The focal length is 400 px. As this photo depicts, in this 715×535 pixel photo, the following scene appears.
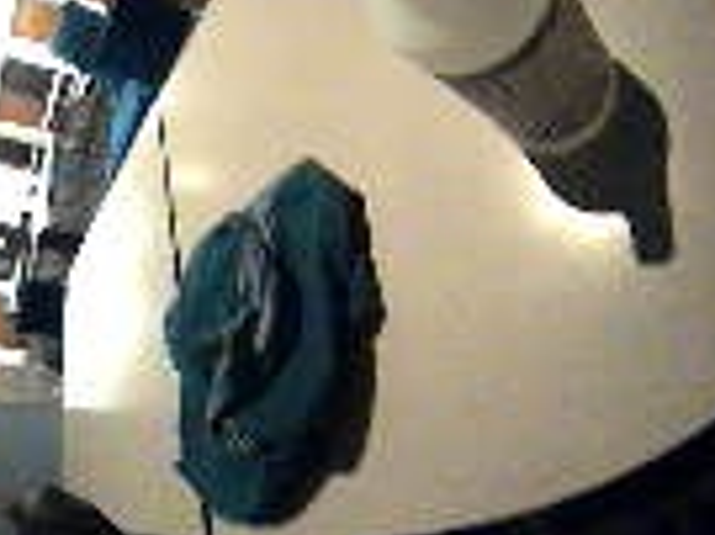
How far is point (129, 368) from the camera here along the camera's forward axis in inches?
25.17

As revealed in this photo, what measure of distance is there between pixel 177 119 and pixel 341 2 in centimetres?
44.7

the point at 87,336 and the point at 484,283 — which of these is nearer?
the point at 484,283

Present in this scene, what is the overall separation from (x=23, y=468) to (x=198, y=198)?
6.618 ft

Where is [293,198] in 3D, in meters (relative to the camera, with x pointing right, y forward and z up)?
(-0.056, 0.367, 0.063)

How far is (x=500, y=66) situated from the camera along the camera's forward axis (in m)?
0.15

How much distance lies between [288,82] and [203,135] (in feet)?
0.72

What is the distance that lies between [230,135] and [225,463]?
416 mm

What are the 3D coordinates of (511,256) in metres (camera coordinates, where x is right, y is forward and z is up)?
(0.096, 0.260, 0.004)

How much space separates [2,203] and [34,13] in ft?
9.45

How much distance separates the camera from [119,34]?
1.46m

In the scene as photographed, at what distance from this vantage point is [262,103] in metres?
0.47

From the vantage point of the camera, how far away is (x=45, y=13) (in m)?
3.44

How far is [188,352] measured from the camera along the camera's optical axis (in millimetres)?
365

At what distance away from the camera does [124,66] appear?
1509mm

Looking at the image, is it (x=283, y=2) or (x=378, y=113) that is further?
(x=283, y=2)

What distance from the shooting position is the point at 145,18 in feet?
5.02

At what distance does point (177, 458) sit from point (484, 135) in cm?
50.0

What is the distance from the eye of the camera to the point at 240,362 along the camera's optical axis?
12.25 inches

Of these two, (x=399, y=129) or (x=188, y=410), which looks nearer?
(x=399, y=129)

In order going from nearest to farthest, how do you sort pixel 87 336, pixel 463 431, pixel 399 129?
pixel 463 431, pixel 399 129, pixel 87 336

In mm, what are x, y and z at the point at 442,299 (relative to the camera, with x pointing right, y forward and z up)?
(58, 289, -22)

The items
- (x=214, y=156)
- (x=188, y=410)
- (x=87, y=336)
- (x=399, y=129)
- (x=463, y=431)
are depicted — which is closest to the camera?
(x=463, y=431)
